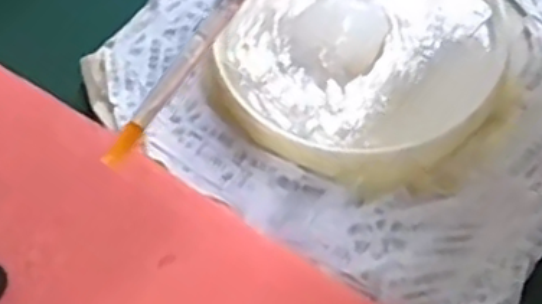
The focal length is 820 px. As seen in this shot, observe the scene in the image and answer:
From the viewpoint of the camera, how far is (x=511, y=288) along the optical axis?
290 millimetres

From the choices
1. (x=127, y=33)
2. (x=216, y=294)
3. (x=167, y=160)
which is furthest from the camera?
(x=127, y=33)

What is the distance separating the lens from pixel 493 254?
30.2 cm

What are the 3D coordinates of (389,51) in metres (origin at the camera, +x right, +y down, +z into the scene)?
(0.049, -0.042, 0.336)

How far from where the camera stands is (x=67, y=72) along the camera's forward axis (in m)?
0.498

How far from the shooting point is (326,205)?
0.316 m

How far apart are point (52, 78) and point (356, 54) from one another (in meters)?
0.233

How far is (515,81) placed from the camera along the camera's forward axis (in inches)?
13.16

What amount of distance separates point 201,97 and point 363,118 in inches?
2.73

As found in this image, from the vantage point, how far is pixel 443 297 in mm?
294

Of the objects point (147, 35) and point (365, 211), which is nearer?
point (365, 211)

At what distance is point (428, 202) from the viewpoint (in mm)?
313

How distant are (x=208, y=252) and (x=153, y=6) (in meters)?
0.126

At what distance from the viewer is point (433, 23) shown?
1.113 feet

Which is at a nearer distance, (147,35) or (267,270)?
(267,270)

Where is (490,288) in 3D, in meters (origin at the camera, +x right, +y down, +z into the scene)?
(0.078, 0.048, 0.293)

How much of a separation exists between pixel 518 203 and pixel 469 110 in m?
0.040

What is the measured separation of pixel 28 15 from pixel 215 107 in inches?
7.95

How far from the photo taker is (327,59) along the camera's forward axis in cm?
33.2

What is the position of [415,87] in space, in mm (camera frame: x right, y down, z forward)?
(57, -26, 324)

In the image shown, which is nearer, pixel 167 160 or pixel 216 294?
pixel 216 294

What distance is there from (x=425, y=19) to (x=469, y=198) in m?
0.078

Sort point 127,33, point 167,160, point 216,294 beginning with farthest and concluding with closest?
point 127,33, point 167,160, point 216,294
